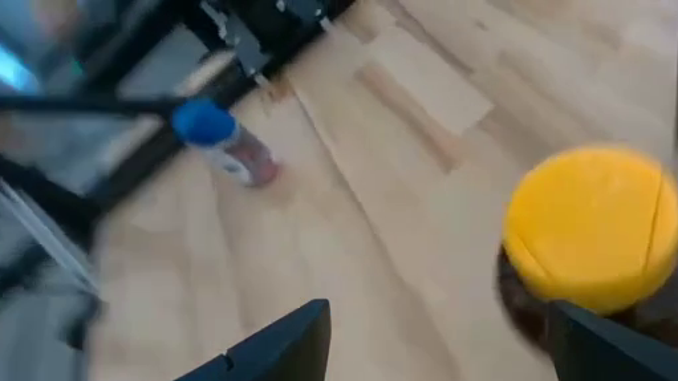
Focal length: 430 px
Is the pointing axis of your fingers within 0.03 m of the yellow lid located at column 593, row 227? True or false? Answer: false
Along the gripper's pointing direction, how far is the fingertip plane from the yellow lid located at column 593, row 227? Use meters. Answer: About 0.014 m along the axis.
